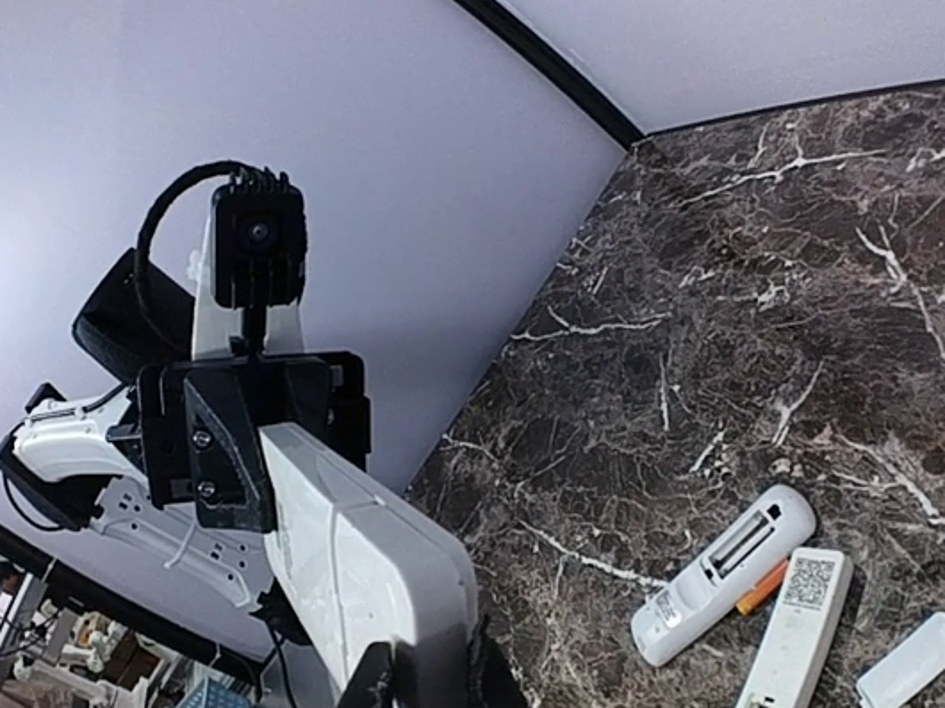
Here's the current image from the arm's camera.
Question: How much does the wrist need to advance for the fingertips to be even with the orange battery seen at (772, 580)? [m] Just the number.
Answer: 0.158

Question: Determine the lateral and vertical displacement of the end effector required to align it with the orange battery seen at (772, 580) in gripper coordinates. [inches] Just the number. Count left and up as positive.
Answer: [-8.0, -6.6]

